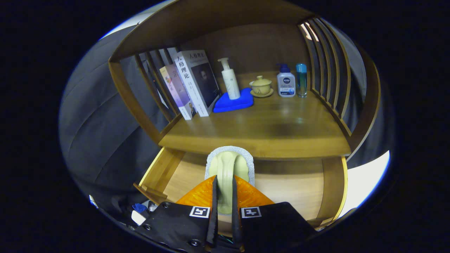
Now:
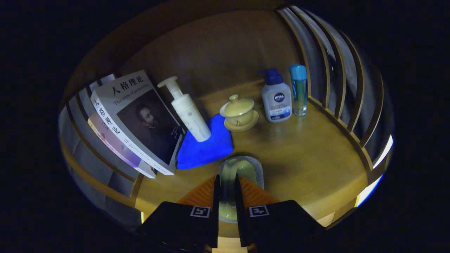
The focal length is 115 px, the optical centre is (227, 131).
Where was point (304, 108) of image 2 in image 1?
[305, 93]
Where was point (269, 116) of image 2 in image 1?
[279, 91]
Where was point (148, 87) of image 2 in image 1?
[206, 60]
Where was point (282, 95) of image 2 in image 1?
[289, 79]
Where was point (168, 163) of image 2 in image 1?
[207, 107]
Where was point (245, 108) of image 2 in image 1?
[265, 82]
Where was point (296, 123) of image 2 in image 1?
[298, 101]
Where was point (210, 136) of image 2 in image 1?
[239, 97]
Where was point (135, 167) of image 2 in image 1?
[181, 106]
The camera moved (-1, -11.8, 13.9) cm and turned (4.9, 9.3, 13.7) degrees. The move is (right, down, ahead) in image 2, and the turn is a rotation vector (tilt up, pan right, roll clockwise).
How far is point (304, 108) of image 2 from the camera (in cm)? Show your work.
Same point in image 1: (305, 93)
Lens distortion: too large to triangulate
Depth by eye: about 22.3 cm
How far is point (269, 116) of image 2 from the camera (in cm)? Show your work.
Same point in image 1: (279, 91)
Lens distortion: too large to triangulate
Depth by eye: about 24.1 cm
